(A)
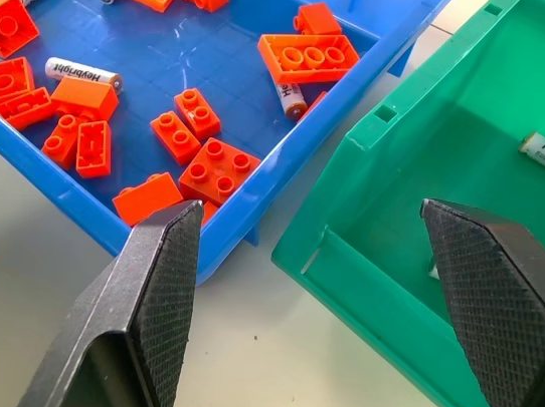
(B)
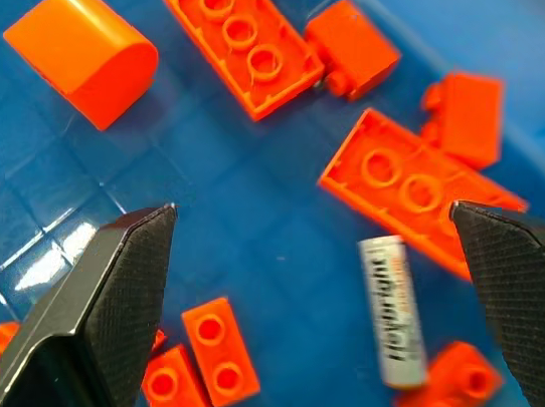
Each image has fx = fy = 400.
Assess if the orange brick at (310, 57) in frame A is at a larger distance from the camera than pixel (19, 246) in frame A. yep
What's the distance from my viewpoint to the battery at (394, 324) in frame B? ~12.4 cm
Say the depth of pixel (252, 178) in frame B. ~14.3 cm
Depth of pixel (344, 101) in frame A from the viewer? ~17.7 cm
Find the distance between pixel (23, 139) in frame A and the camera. ~15.4 cm
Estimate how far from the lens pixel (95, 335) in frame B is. ~6.0 cm
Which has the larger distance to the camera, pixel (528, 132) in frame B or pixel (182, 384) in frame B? pixel (528, 132) in frame B
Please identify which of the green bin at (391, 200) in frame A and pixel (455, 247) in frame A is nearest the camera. pixel (455, 247) in frame A
